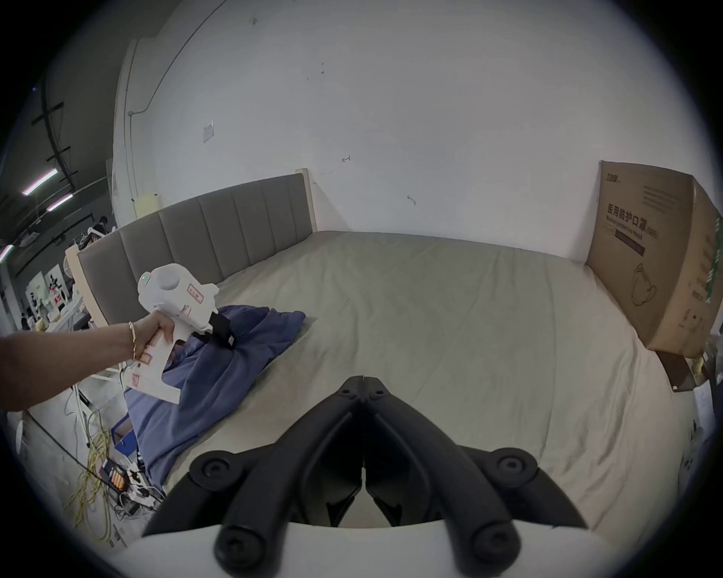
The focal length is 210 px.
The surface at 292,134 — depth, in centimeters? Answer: 101 cm
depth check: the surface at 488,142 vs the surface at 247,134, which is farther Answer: the surface at 247,134
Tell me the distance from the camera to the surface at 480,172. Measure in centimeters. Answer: 74 cm
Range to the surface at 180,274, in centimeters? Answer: 25 cm
